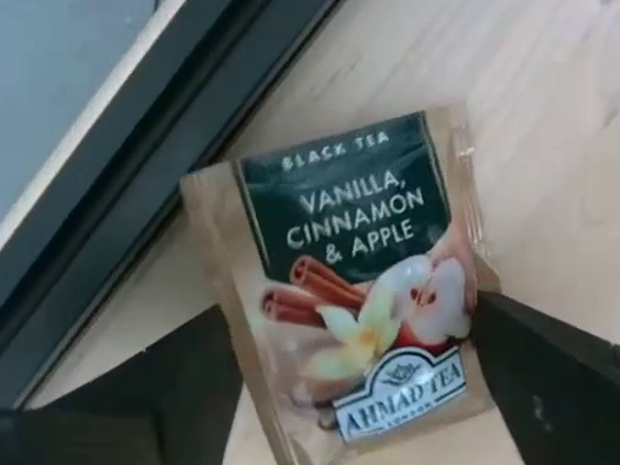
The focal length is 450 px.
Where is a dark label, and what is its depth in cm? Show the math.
Location: (343, 194)
Edges: (255, 233), (441, 183)
Size in pixels = sqrt((441 - 255)^2 + (233 - 183)^2) = 193 px
True size ≈ 3.7 cm
Distance = focal length * true size / size in pixels = 450 * 3.7 / 193 = 8.6 cm
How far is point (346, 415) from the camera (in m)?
0.092
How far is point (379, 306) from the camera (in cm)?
8.8
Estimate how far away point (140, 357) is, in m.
0.072
